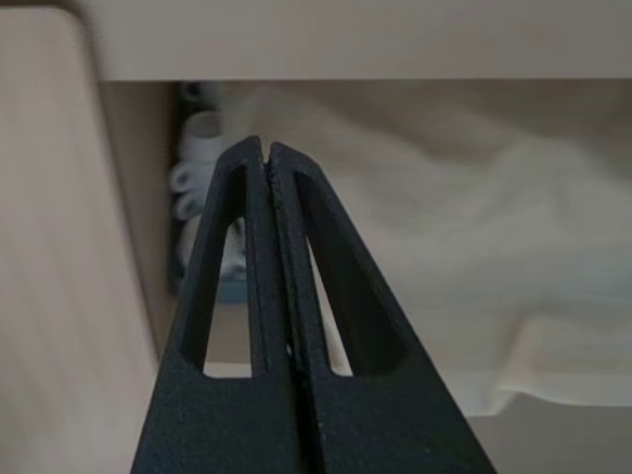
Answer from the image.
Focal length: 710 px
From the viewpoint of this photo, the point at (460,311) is 819 mm away.
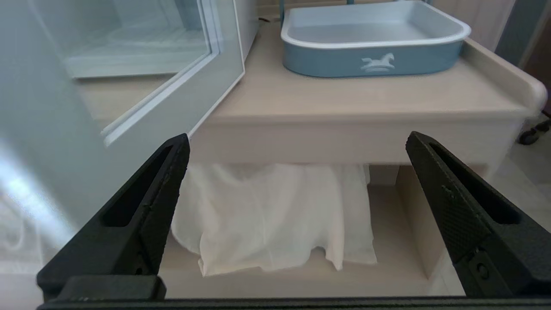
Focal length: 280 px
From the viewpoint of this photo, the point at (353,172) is 654 mm away.
